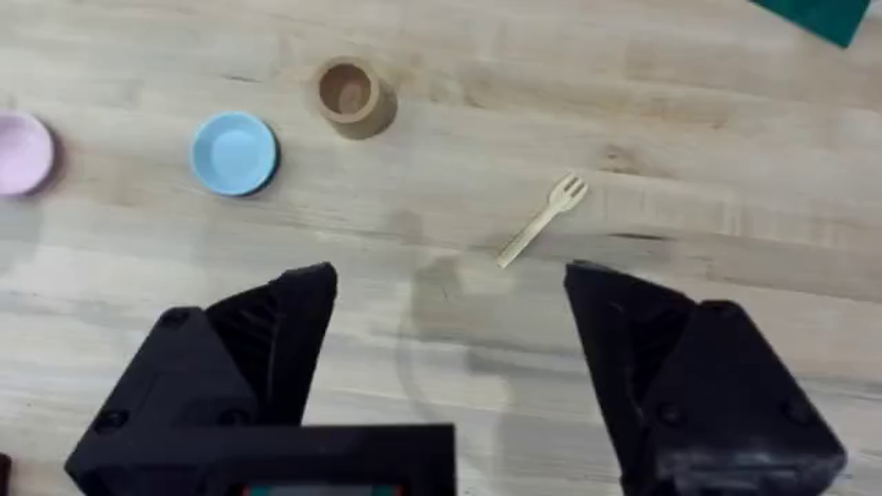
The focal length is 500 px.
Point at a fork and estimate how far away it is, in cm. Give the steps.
Pixel: (545, 222)
Opposite edges: (496, 263), (582, 178)
Size in pixels = √((582 − 496)² + (263 − 178)²) = 121 px
Real size ≈ 11.4 cm
Distance = focal length × real size ÷ size in pixels = 500 × 11.4 ÷ 121 = 47.1 cm
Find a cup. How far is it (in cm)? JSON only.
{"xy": [347, 94], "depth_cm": 45.2}
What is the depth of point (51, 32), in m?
0.481
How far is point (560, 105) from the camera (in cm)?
48.1
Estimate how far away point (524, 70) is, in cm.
48.2
